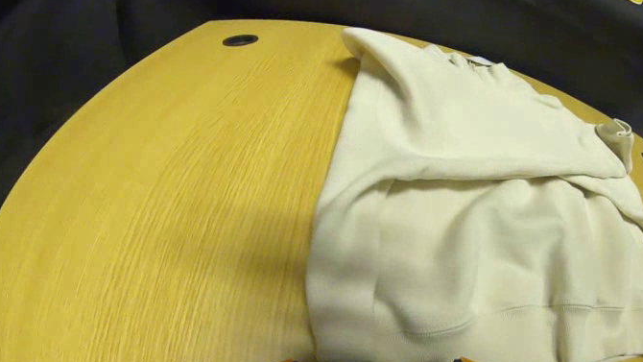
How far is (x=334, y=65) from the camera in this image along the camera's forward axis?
14.98 inches

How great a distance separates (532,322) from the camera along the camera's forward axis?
0.144m

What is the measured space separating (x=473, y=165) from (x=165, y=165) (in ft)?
0.829

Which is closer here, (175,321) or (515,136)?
(175,321)

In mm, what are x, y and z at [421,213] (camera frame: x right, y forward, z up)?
(69, 203, -25)

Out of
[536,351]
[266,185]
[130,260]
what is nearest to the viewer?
[536,351]

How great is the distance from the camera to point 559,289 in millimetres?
156

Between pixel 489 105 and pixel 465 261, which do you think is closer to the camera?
pixel 465 261

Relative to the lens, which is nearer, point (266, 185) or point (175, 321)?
point (175, 321)

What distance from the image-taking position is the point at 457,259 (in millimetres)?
170

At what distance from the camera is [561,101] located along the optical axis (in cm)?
46.8

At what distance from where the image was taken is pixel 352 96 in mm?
294

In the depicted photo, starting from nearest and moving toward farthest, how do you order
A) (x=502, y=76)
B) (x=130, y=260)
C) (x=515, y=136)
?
(x=130, y=260) < (x=515, y=136) < (x=502, y=76)

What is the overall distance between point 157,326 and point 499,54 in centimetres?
70.1

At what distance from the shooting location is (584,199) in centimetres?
22.7

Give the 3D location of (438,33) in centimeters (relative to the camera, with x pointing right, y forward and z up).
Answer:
(20.6, 52.0, 35.0)

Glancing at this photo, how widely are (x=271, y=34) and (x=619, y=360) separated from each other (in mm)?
660

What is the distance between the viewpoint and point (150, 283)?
0.167 m

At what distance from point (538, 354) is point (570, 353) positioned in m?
0.027

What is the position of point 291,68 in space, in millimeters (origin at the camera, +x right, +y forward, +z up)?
(-44, 366, 162)

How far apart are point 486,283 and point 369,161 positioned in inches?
5.03

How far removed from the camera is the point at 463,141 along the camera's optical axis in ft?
0.854
